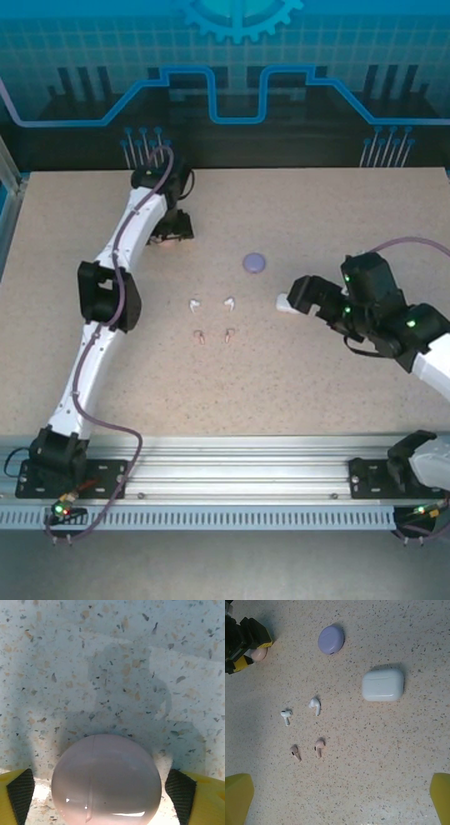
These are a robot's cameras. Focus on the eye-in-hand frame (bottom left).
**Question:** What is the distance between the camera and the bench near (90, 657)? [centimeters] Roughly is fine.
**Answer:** That's 8 cm.

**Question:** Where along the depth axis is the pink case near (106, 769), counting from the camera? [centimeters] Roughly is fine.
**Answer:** Somewhere near 7 cm.

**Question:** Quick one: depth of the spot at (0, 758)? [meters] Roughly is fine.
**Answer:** Looks like 0.09 m.

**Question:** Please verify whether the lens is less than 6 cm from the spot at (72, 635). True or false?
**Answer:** false

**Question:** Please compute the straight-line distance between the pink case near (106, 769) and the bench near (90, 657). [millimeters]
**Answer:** About 50 mm apart.

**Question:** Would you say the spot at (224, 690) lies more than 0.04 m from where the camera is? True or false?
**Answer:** true

